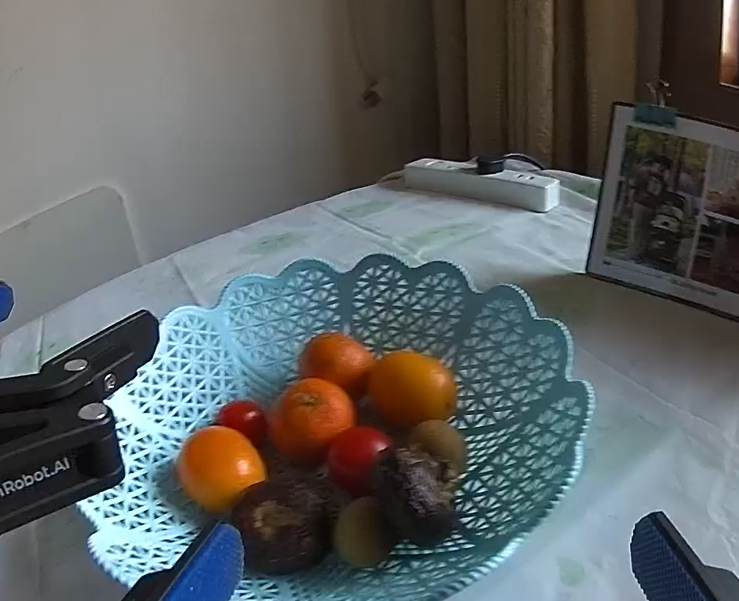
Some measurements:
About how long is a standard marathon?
About 42.2 kilometres
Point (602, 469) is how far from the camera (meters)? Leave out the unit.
0.194
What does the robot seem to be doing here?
Picking or placing fruit in a basket
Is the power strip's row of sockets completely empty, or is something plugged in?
A black plug is in it
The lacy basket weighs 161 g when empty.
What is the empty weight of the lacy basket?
The lacy basket weighs 161 g when empty.
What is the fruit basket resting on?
A table with a pale patterned tablecloth
